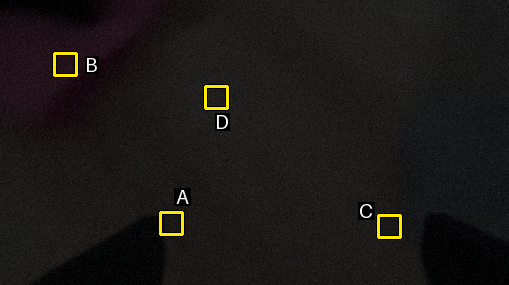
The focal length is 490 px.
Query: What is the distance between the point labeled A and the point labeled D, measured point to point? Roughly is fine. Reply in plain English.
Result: The distance is about 74 mm.
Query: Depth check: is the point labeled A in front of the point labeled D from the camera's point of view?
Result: Yes
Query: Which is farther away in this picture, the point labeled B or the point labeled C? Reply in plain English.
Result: The farther one is the point labeled B.
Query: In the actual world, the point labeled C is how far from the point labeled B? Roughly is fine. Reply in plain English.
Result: My estimate is 171 mm.
